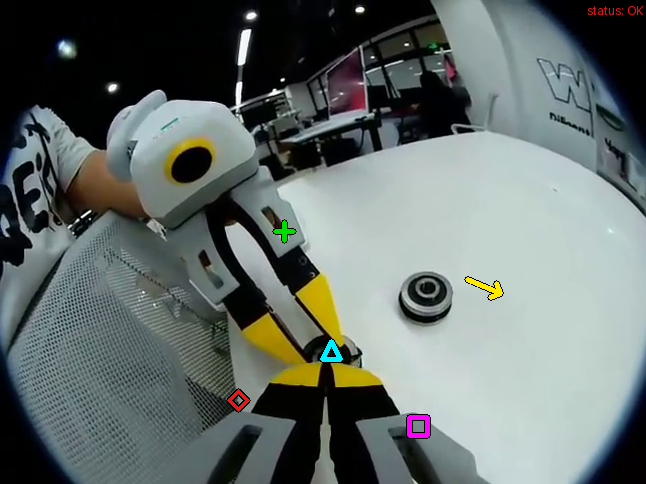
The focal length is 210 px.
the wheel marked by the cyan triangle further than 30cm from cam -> no
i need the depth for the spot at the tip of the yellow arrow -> The spot at the tip of the yellow arrow lies at roughly 14.1cm from the camera.
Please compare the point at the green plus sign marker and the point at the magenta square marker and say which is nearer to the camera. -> Comparing the point at the green plus sign marker and the point at the magenta square marker, the smaller distance from the camera belongs to the point at the magenta square marker.
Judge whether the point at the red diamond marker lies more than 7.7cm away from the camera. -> yes
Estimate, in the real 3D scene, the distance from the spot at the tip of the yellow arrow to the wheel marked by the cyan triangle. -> The 3D distance between the spot at the tip of the yellow arrow and the wheel marked by the cyan triangle comes to 15.4cm.
